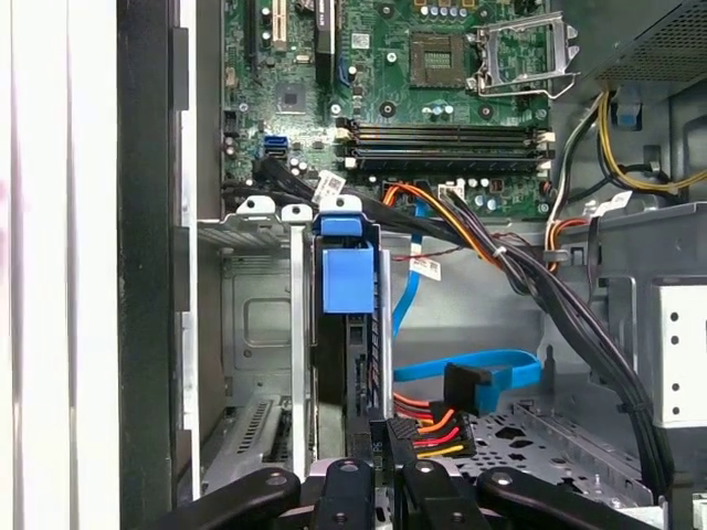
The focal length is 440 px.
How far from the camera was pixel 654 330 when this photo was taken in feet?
0.625

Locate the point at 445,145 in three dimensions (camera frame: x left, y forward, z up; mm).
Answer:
(-68, 318, 92)

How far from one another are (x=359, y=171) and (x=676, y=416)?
23.3cm

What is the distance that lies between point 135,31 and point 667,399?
26.0cm

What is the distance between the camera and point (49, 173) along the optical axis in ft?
1.066

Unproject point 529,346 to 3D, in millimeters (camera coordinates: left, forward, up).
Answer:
(-143, 350, -60)

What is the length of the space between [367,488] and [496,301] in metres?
0.275

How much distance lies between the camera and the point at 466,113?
13.04 inches

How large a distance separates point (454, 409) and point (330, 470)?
0.323 feet

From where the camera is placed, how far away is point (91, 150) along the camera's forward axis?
326 millimetres

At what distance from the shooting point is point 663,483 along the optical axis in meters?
0.203

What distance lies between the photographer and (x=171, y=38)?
16.4 centimetres

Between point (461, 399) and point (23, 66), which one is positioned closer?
point (461, 399)

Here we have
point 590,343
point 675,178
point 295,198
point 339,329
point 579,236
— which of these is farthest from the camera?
point 675,178

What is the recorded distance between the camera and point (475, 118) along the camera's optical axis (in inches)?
13.05

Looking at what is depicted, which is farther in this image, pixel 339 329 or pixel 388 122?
pixel 388 122

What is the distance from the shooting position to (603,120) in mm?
317

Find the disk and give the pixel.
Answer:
(348, 288)
